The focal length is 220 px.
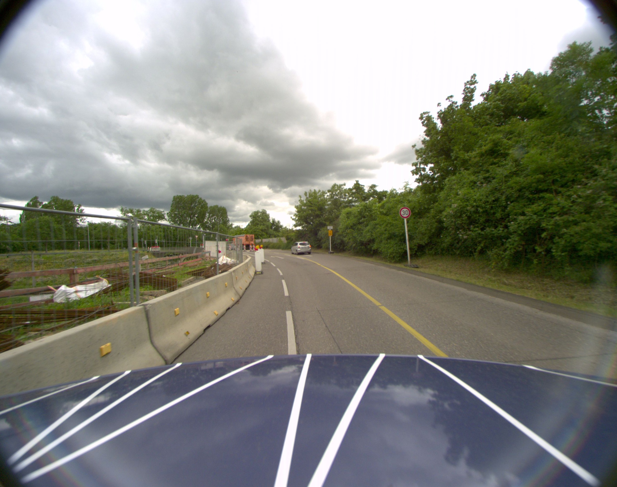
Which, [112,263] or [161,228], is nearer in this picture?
[112,263]

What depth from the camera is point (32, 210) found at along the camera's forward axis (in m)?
67.2

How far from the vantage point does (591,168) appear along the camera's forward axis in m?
5.77

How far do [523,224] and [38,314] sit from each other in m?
12.8

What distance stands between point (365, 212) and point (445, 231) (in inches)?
320

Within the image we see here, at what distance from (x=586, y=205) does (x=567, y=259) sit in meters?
1.74

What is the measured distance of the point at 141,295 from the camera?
6981 millimetres

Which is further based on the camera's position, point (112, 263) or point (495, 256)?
point (112, 263)

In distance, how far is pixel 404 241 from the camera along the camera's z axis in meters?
13.2

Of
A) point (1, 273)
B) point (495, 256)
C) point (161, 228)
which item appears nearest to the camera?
point (495, 256)

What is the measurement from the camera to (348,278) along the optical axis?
9.76m

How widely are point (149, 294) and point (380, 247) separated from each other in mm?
13326

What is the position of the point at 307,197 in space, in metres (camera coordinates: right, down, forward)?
(-0.42, -8.42, 37.34)

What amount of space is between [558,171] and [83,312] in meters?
12.9

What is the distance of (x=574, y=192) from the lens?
5.67 meters

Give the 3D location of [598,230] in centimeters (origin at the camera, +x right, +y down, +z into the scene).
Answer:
(631, -34, 474)

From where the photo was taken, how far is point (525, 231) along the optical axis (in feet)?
20.3

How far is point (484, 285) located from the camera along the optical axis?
286 inches

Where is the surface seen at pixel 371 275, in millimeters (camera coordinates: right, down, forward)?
(2854, 1386, 10031)

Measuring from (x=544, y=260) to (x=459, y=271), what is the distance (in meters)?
2.56

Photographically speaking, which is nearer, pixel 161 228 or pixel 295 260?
pixel 295 260

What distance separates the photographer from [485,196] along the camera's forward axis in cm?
749

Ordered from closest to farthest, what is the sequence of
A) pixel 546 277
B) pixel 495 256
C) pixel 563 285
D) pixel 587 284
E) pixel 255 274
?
pixel 587 284
pixel 563 285
pixel 546 277
pixel 495 256
pixel 255 274
